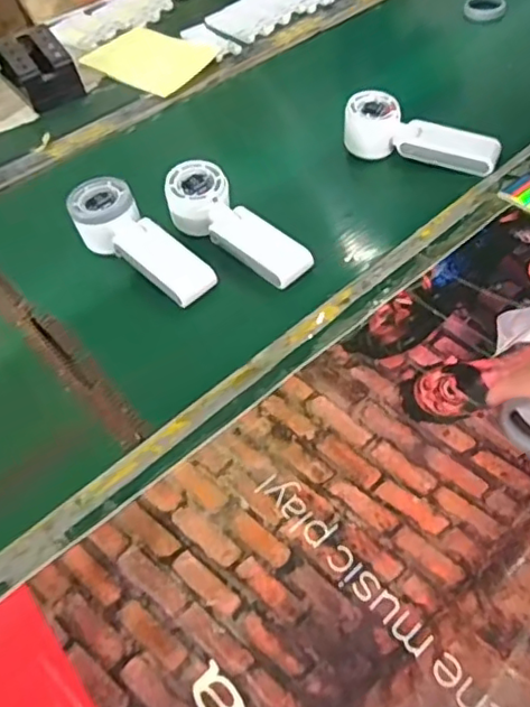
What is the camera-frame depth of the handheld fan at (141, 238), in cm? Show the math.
Edges: (78, 185), (195, 303)
Real size across the view ≈ 15.5 cm
Size in pixels = sqrt((195 - 78)^2 + (303 - 185)^2) = 166 px
Focal length ≈ 650 px
Depth = focal length * real size / size in pixels = 650 * 15.5 / 166 = 60.7 cm
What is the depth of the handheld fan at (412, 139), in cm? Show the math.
Edges: (343, 122), (501, 145)
Real size across the view ≈ 16.7 cm
Size in pixels = sqrt((501 - 343)^2 + (145 - 122)^2) = 160 px
Depth = focal length * real size / size in pixels = 650 * 16.7 / 160 = 67.8 cm
